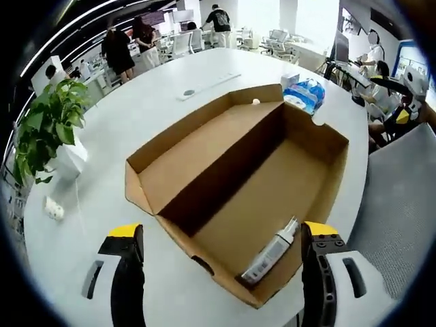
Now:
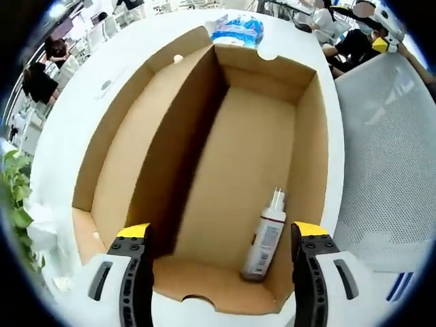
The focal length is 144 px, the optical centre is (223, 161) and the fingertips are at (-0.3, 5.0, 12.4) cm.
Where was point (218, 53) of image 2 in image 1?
[285, 109]
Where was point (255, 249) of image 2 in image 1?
[259, 257]
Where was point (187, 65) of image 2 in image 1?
[263, 110]
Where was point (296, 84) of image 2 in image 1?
[332, 148]
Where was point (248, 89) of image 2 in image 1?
[297, 143]
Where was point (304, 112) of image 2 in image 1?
[332, 172]
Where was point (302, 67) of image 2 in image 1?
[339, 136]
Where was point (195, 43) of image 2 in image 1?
[271, 95]
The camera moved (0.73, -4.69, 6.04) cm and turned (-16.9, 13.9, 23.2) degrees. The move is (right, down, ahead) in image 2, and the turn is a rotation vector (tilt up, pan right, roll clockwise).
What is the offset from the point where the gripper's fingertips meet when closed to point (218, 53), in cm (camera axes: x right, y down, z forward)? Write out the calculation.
Same point in image 1: (285, 109)
Lens distortion: too large to triangulate
Estimated depth ≈ 16.5 cm
Right of the camera ≈ -0.7 cm
Down from the camera ≈ -15.5 cm
From the fingertips = (right, down, depth) − fingertips = (-0.7, -15.5, 16.5) − (-0.3, 5.0, 12.4) = (-0.4, -20.5, 4.1) cm
If I closed now, would that point be between the fingertips? no
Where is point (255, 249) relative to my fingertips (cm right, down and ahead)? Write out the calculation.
Same point in image 1: (259, 257)
Lens distortion: significant, but it mostly cancels in the depth
Corrected for the turn = (259, 257) rotated by (16.9, -13.9, -23.2) degrees = (243, 191)
Disparity in y = 191 − 249 = -58 px
Pixels from centre = 191 − 161 = 30 px
Depth = (focal length × move down − pixels from centre × move ahead) / disparity = (144 × (-4.69) − 30 × 6.04) / (-58) = (-675.36 − 181.2) / (-58) = -856.56 / (-58) = 14.8 cm
Right of the camera ≈ 3.9 cm
Down from the camera ≈ 10.7 cm
From the fingertips = (right, down, depth) − fingertips = (3.9, 10.7, 14.8) − (-0.3, 5.0, 12.4) = (4.2, 5.7, 2.4) cm
If I closed now, would that point be between the fingertips? no
